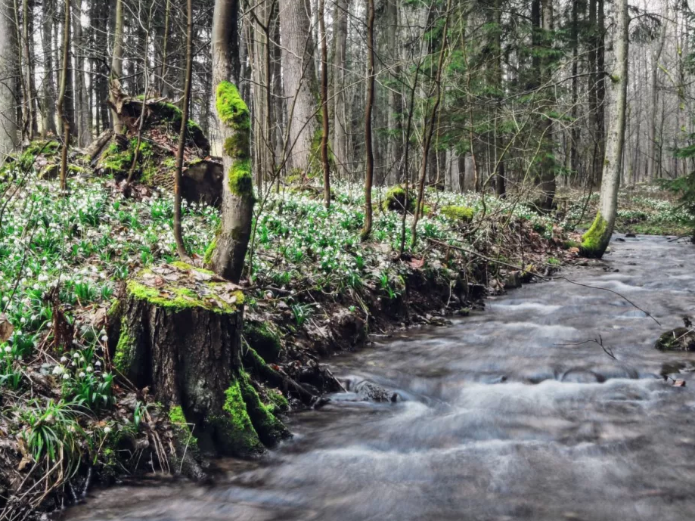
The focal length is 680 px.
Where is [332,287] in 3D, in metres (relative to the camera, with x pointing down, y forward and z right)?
(0.32, 8.19, -0.20)

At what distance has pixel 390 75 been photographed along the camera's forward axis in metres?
12.6

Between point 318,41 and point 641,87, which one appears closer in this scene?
point 318,41

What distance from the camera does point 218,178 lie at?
402 inches

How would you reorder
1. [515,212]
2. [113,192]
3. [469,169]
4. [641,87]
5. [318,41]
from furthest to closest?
1. [641,87]
2. [469,169]
3. [318,41]
4. [515,212]
5. [113,192]

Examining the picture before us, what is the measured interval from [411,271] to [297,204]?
221cm

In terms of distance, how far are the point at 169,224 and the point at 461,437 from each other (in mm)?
4821

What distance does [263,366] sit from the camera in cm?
602

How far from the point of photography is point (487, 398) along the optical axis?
6.60 metres

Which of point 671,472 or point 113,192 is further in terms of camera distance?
point 113,192

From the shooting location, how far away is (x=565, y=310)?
390 inches

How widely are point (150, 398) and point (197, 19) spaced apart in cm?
1994

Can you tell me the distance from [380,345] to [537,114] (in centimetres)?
823

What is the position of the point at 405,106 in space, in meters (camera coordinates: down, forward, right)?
(-3.31, 14.58, 1.22)

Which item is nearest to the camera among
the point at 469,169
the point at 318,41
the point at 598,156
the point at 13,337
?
the point at 13,337

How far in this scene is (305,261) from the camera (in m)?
8.35

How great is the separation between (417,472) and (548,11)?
20.9m

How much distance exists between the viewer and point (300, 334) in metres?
7.20

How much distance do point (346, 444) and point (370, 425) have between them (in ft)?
1.49

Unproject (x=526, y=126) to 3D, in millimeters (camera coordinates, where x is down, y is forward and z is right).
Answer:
(-3080, 15830, 4067)

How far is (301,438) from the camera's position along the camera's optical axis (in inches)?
217

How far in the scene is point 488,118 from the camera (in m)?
16.5

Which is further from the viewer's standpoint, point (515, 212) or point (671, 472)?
point (515, 212)
